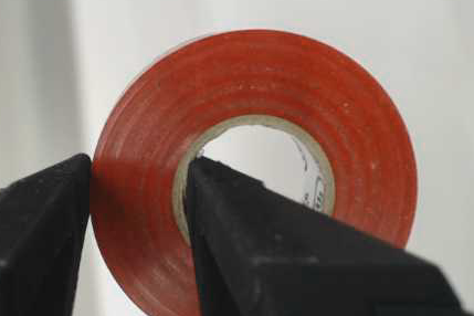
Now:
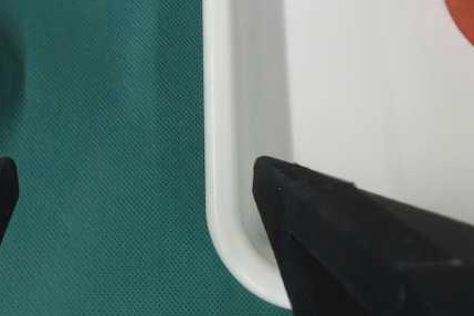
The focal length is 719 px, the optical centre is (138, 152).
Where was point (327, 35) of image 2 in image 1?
hidden
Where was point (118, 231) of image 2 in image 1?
out of view
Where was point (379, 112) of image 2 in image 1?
hidden
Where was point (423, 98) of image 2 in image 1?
hidden
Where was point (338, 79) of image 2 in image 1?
hidden
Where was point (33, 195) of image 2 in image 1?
out of view
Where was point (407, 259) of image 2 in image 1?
on the gripper
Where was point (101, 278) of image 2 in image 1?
out of view
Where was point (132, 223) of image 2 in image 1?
out of view
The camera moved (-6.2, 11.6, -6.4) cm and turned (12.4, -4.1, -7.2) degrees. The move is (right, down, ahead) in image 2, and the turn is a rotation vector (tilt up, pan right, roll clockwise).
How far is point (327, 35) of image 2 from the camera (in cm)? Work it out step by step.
Same point in image 1: hidden, so can't triangulate
Estimated depth ≈ 29.4 cm
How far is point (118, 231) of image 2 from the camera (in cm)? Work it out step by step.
Same point in image 1: out of view, so can't triangulate
Estimated depth ≈ 26.3 cm
